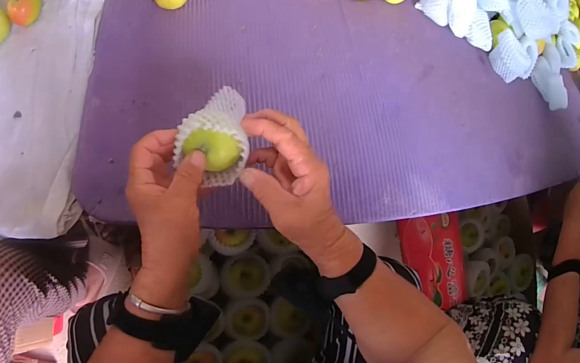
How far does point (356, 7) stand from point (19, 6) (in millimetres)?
561

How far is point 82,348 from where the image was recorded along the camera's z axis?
0.965 feet

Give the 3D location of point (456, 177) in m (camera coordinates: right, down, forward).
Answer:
(0.257, 0.005, 0.485)

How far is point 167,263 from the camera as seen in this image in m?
0.273

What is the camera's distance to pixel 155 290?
0.269 metres

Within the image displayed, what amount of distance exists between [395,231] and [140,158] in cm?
80.1

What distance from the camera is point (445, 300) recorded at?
70.7cm

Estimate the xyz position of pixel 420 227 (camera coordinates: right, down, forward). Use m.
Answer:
(0.330, 0.121, 0.815)

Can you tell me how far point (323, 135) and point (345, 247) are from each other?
176mm

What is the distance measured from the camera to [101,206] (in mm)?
351

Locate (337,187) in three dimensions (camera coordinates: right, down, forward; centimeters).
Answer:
(6.1, 0.9, 43.8)

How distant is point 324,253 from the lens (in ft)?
1.054

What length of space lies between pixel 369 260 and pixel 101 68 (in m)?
0.405

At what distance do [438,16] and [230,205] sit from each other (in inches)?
18.91

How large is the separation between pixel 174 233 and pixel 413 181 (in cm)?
33.2

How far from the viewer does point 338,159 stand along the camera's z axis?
447 mm

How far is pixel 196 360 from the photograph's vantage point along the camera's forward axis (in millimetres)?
483

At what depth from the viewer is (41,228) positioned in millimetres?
308
